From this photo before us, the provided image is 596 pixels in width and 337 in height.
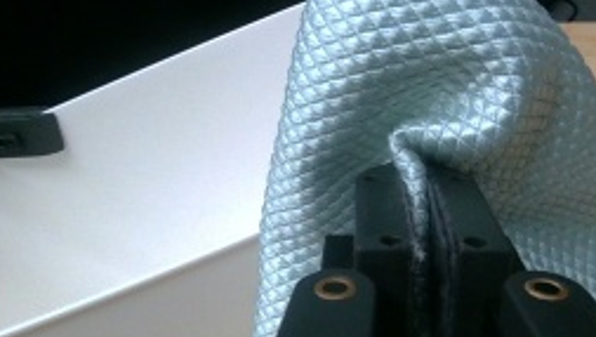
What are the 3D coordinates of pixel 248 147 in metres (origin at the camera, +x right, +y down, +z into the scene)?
(-0.028, -0.012, 0.307)

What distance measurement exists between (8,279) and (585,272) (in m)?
0.316

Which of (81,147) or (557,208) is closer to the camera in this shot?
(557,208)

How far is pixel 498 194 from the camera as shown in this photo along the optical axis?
95mm

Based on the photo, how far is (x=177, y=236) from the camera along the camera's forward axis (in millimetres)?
324

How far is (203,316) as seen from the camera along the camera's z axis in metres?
0.146

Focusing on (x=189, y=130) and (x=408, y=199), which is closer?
(x=408, y=199)

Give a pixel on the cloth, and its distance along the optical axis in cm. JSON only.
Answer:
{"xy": [451, 81], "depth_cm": 8.8}

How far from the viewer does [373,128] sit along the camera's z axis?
3.69 inches

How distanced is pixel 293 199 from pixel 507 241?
0.134ft

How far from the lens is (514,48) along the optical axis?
8.4 centimetres

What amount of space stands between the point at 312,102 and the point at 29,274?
292mm

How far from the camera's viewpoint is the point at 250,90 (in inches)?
11.81

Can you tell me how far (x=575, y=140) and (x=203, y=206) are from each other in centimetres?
25.3

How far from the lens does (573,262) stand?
0.351 feet

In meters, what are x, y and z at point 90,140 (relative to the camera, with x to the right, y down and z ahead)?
(-0.118, -0.016, 0.313)

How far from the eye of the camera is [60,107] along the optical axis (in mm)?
308

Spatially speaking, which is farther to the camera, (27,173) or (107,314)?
(27,173)
